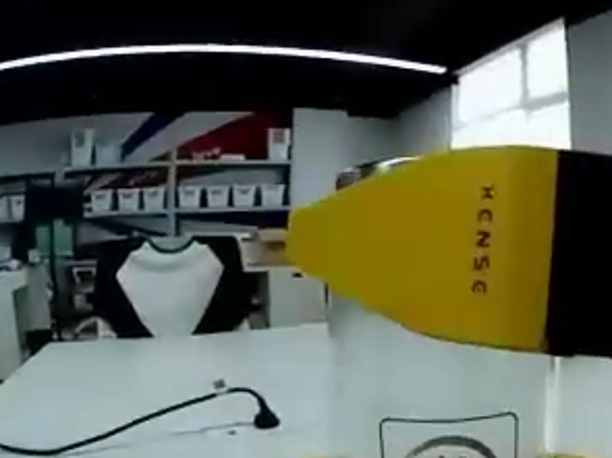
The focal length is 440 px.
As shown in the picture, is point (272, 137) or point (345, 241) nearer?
point (345, 241)

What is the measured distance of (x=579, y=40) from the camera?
2441 mm

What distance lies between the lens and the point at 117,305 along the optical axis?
114.4 cm

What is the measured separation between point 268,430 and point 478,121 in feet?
12.882

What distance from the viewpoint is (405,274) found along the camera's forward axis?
0.193ft

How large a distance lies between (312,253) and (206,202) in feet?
16.726

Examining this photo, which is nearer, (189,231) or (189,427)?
(189,427)

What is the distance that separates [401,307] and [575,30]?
3365 mm

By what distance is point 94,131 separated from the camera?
16.230 ft

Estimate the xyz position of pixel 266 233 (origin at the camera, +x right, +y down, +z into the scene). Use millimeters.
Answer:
(-289, 26, 3172)

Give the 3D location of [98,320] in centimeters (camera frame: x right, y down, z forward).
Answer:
(-60.0, 22.8, 111.4)

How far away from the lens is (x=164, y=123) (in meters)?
5.226

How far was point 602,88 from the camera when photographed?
7.460 feet

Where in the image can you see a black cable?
[113, 430]

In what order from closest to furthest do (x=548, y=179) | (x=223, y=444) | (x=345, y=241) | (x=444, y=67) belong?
(x=548, y=179) < (x=345, y=241) < (x=223, y=444) < (x=444, y=67)

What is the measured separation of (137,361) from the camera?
882 millimetres

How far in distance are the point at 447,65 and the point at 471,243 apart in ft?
14.788

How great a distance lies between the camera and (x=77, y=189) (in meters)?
3.524
